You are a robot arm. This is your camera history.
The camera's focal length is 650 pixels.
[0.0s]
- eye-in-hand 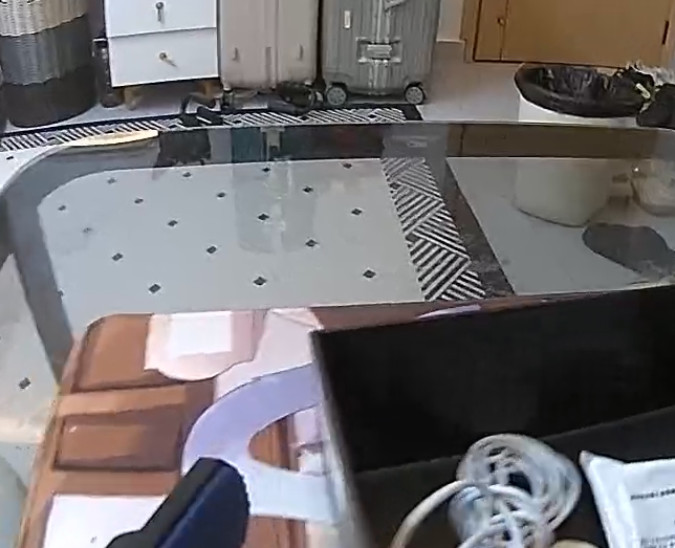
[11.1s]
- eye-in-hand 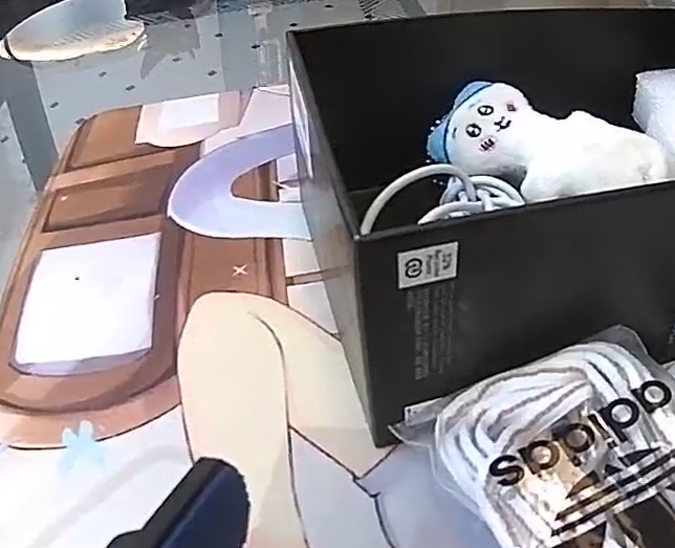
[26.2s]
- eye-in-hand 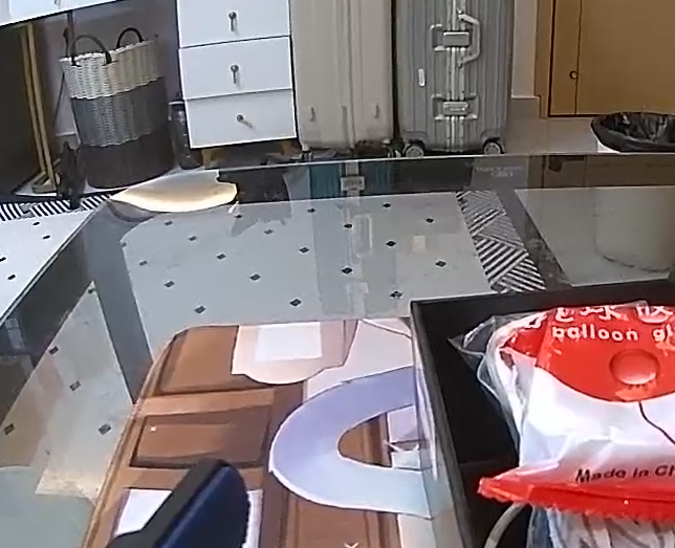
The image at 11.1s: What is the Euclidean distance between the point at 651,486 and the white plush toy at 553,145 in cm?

12.2 cm

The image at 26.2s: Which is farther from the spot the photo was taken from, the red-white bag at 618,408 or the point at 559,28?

the point at 559,28

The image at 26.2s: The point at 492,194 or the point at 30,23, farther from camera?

the point at 30,23

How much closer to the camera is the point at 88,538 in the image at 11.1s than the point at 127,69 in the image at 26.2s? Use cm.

172.9 cm

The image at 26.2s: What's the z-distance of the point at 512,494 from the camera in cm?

11.9 cm

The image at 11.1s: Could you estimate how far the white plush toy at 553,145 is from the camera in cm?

20.0 cm

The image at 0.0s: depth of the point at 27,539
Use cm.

21.8 cm

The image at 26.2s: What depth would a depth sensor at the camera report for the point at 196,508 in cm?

9.5 cm

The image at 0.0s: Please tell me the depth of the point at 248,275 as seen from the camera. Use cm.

38.5 cm

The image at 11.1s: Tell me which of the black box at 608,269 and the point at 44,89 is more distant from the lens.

the point at 44,89

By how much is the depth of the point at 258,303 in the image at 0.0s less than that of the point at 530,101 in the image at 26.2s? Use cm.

197.2 cm

